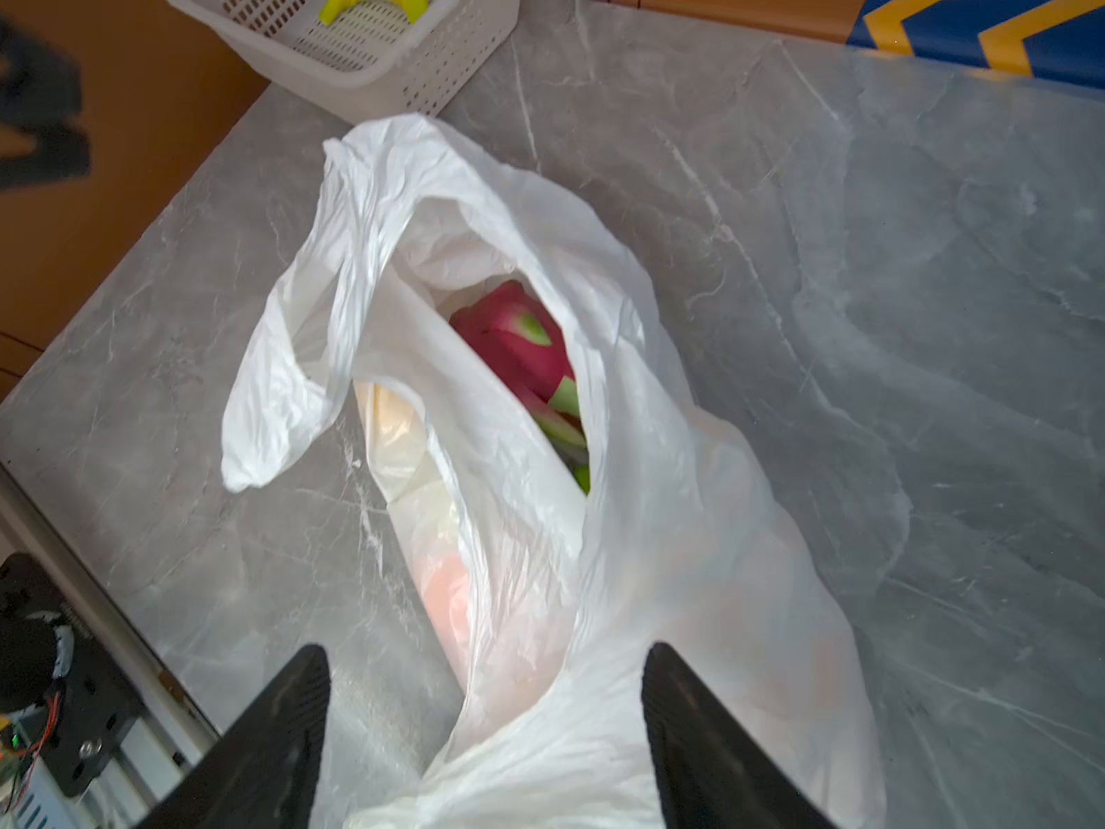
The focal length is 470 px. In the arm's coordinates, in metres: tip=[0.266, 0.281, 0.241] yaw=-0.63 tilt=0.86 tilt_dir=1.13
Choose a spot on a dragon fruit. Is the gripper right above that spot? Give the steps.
Dragon fruit: pixel (507, 326)
Spot straight below the gripper: (559, 618)
Error right in the image ~ -0.016 m
Error up in the image ~ 0.159 m
Image right, in the arm's axes = (cos(yaw), sin(yaw)) = (cos(-0.63), sin(-0.63)) = (0.808, -0.589)
Image up, in the arm's axes = (-sin(yaw), cos(yaw)) = (0.589, 0.808)
Move = error right * image right + error up * image up = -0.016 * (0.808, -0.589) + 0.159 * (0.589, 0.808) = (0.081, 0.138) m
New position = tip + move = (0.266, 0.281) + (0.081, 0.138) = (0.347, 0.419) m
Distance to move = sqrt(0.081**2 + 0.138**2) = 0.160 m
Lined up (within 0.02 m)? 0.160 >= 0.02, so no
